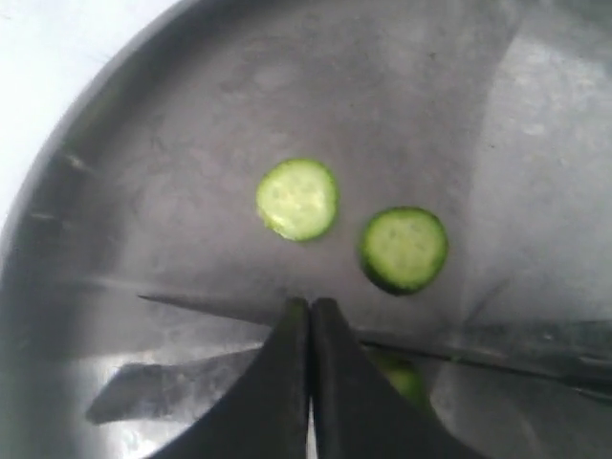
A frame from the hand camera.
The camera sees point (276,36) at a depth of 0.147 metres.
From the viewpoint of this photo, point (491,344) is 0.141 metres away.
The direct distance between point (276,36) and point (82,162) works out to 0.069 metres.
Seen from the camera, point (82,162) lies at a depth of 0.135 metres.
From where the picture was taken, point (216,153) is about 0.142 metres away.
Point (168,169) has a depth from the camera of 0.140 metres.
